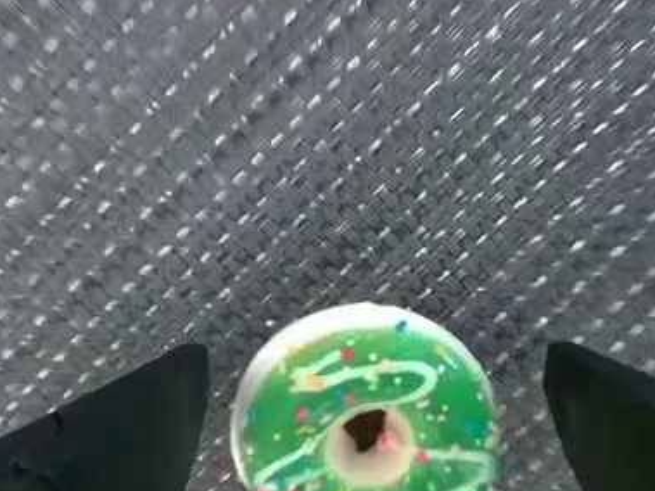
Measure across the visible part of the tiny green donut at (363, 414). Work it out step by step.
Real span ~ 4.6 cm
Opposite edges: (232, 435), (496, 435)
Span in pixels = 496 - 232 = 264 px
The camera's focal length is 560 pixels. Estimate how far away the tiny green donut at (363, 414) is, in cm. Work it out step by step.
Depth = focal length * real span / span in pixels = 560 * 4.6 / 264 = 9.8 cm
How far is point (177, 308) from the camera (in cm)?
11.3
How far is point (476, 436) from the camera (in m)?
0.095
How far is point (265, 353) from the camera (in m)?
0.103
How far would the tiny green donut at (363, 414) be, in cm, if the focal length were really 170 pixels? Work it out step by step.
Depth = focal length * real span / span in pixels = 170 * 4.6 / 264 = 3.0 cm
